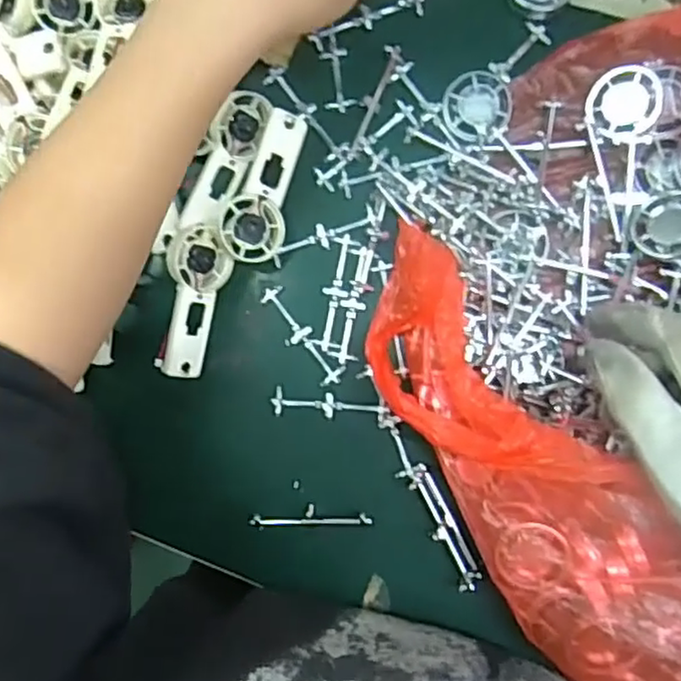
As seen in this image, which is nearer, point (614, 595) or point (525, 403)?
point (614, 595)

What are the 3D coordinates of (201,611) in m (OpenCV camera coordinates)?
(-0.080, 0.156, 0.375)

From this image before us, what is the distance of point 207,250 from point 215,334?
0.05 metres

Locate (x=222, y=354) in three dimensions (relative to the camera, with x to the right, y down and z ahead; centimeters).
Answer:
(-7.6, 0.9, 42.3)

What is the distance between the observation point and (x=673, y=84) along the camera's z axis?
394 millimetres

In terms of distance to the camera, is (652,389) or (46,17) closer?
(652,389)

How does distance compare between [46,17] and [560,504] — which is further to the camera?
[46,17]

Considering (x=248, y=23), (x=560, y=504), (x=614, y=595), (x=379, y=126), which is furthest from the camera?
(x=379, y=126)

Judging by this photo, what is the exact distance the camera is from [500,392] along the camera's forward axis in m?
0.39

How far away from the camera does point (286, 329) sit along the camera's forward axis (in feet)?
1.37

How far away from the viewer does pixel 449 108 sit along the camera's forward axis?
1.335 feet

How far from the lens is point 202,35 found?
0.30 meters

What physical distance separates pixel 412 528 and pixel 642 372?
0.534 ft

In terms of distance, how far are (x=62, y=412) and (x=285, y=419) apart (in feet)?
0.47

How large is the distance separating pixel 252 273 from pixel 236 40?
5.72 inches

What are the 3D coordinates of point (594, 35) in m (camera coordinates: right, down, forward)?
(0.149, -0.179, 0.405)

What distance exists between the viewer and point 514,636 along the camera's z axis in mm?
381

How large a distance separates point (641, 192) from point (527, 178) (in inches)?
2.49

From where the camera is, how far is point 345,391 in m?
0.41

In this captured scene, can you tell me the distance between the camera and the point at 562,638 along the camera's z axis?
1.165 feet

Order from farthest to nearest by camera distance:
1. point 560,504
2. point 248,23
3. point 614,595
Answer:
point 560,504, point 614,595, point 248,23

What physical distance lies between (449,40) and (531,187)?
108mm

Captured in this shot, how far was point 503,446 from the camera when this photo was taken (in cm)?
32.6
